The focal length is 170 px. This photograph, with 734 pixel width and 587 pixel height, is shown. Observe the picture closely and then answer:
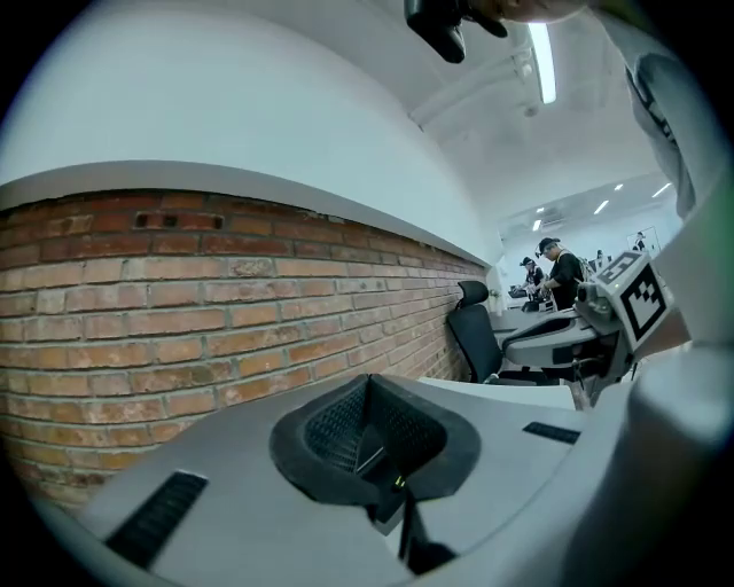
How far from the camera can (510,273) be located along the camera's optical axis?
150.84 inches

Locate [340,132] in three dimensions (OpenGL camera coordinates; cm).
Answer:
(-10.8, 57.5, -49.7)

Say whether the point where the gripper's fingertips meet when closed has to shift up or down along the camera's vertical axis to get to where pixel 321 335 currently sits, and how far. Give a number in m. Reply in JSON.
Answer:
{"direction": "down", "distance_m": 0.084}

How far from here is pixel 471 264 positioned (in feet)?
6.445

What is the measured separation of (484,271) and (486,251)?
16.76 inches

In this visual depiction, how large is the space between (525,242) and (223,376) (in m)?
5.649

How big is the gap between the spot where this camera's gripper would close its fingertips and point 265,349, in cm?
40.4

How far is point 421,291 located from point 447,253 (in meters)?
0.657

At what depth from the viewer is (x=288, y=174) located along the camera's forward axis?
35.0 cm

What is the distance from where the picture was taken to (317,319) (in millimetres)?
507

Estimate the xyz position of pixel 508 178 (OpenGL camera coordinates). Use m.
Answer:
(2.458, 1.991, -2.267)

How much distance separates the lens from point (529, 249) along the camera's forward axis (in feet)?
11.497

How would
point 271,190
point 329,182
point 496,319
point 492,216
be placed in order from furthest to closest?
point 492,216 → point 496,319 → point 329,182 → point 271,190

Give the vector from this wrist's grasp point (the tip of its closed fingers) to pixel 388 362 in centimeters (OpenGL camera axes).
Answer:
(6.7, -24.5, -56.8)

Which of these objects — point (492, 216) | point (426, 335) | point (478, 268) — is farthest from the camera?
point (492, 216)

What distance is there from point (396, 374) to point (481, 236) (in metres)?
2.246

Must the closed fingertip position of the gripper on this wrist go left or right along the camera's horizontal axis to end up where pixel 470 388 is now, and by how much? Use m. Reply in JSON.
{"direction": "right", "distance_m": 0.411}

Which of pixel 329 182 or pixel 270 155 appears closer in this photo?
pixel 270 155

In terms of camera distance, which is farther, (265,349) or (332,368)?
(332,368)

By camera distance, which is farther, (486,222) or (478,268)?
(486,222)

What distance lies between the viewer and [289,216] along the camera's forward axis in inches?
19.59

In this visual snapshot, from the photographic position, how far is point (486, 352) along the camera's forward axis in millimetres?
1131

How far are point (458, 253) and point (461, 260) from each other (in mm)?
362

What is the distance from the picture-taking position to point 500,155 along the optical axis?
2224mm

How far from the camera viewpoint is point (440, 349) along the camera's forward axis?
1.025 metres

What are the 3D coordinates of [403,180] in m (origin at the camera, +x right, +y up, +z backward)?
(0.163, 0.540, -0.761)

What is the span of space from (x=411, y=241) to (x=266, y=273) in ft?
2.620
